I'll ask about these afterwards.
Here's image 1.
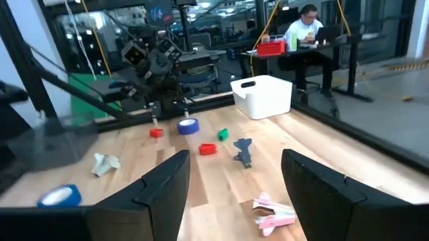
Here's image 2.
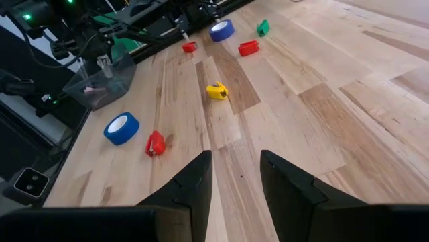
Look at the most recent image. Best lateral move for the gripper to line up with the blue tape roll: left.
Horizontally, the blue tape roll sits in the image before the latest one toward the left.
